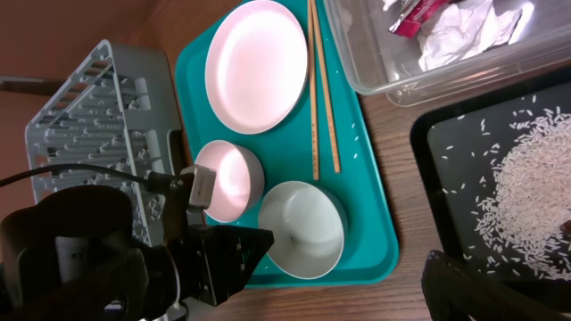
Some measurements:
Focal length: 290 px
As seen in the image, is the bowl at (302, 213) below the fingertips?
No.

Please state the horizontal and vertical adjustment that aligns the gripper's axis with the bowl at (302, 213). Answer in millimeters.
The gripper should go 24mm right and 161mm down.

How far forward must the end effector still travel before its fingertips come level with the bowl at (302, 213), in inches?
Still 10.2in.

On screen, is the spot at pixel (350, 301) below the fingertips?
Yes.

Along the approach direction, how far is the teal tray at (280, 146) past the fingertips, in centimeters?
It's 31.2cm.

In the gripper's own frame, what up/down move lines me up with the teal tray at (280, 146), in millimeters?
Go 84mm down.

